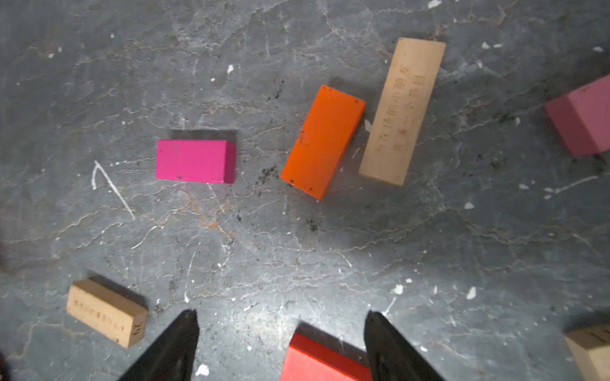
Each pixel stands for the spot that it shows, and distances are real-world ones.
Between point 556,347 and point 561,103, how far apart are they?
115mm

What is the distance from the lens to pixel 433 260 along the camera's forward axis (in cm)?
14.9

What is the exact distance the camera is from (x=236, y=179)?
0.575ft

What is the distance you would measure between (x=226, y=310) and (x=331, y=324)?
78mm

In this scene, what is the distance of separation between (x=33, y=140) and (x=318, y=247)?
1.033 feet

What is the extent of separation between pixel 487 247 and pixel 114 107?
29.7 cm

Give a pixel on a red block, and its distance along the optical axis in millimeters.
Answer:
(325, 368), 148 millimeters

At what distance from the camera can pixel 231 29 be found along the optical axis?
178 millimetres

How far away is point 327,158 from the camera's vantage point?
148mm

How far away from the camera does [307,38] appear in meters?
0.17

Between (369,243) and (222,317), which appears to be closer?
(369,243)

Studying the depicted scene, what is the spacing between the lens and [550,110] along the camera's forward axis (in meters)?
0.14

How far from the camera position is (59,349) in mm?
217

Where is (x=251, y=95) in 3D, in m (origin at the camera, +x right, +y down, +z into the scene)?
(-0.041, -0.066, 0.174)

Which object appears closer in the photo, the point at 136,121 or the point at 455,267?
the point at 455,267

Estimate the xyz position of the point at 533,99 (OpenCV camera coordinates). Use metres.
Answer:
(0.121, -0.046, 0.139)

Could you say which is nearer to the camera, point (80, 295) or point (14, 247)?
point (80, 295)

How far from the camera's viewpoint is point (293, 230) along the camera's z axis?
16.7 cm
